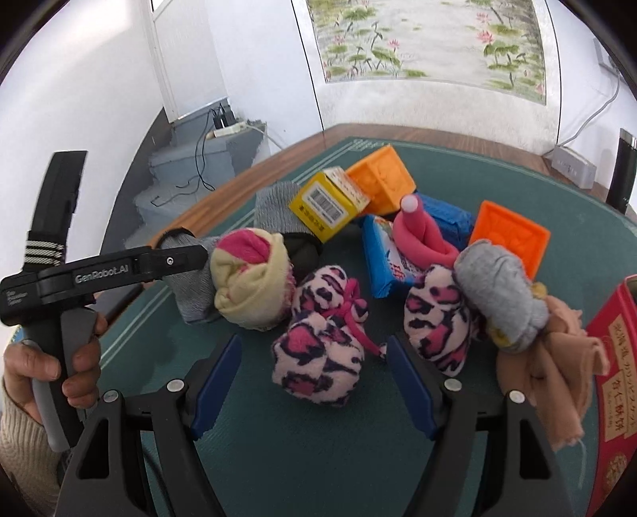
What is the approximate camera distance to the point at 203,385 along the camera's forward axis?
0.072 m

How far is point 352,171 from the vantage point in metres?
0.212

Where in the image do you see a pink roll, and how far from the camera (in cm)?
(422,235), 16.3 cm

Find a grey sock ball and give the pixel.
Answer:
(502, 294)

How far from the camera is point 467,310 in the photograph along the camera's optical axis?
11.4 cm

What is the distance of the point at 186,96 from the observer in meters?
1.057

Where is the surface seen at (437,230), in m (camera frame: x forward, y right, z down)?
(0.165, 0.093, -0.031)

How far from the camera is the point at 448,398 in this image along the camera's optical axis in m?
0.064

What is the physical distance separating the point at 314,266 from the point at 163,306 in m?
0.163

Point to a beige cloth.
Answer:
(557, 370)

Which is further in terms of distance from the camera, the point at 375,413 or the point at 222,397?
the point at 375,413

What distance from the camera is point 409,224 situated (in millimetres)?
159

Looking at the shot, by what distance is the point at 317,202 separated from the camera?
0.186 meters

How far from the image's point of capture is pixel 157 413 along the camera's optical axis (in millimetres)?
54

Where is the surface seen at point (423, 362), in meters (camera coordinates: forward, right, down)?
(0.084, 0.043, 0.036)

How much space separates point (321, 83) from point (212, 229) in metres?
0.631

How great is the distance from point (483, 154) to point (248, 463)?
58.2cm

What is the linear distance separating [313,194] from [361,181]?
0.059 metres

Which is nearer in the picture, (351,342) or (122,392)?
(351,342)

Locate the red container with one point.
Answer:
(613, 382)

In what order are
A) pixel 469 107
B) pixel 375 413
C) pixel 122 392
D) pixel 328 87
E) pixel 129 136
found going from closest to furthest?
pixel 375 413 → pixel 122 392 → pixel 469 107 → pixel 328 87 → pixel 129 136
